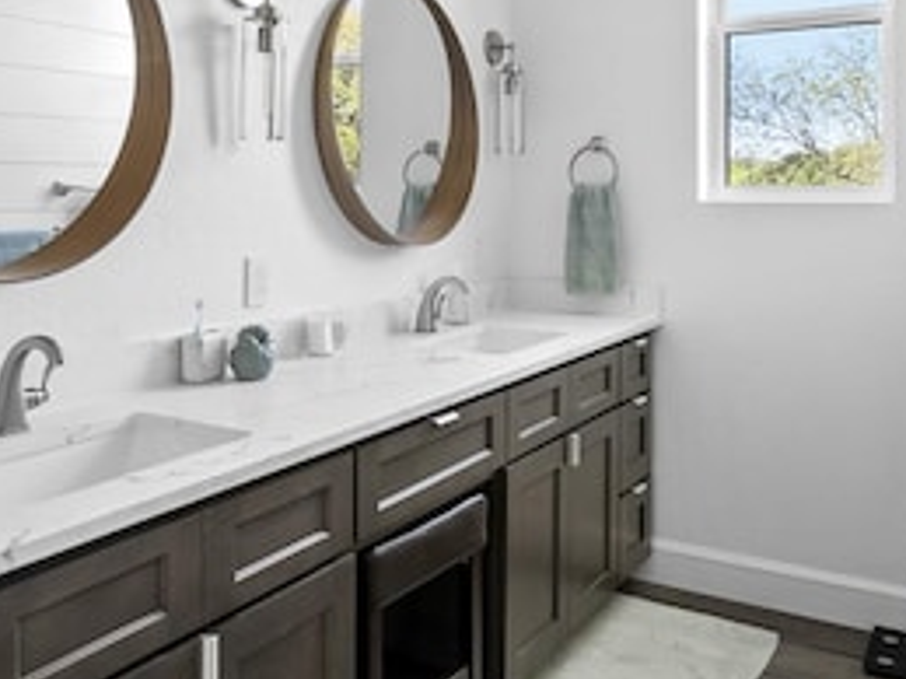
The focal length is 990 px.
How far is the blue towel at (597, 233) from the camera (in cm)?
324.0
